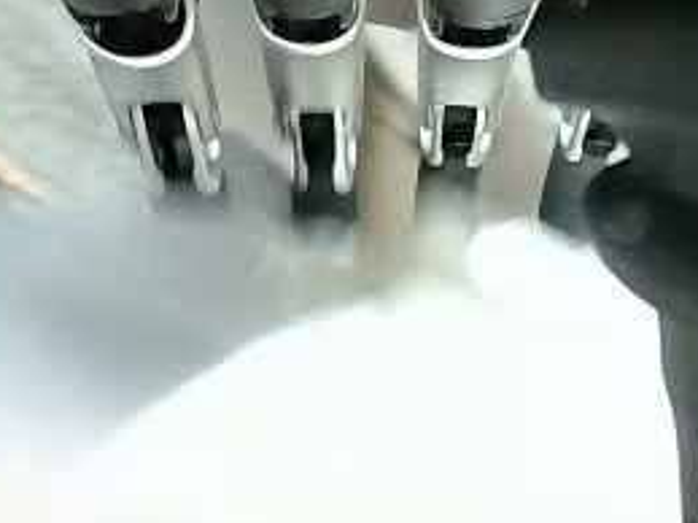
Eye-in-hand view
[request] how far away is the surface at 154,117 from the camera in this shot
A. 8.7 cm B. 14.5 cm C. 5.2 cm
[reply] B
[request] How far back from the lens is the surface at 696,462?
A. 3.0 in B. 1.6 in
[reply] A
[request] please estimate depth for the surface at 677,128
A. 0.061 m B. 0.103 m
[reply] A
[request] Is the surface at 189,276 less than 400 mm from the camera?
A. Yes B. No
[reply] A
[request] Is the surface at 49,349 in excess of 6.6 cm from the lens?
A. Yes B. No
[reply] A
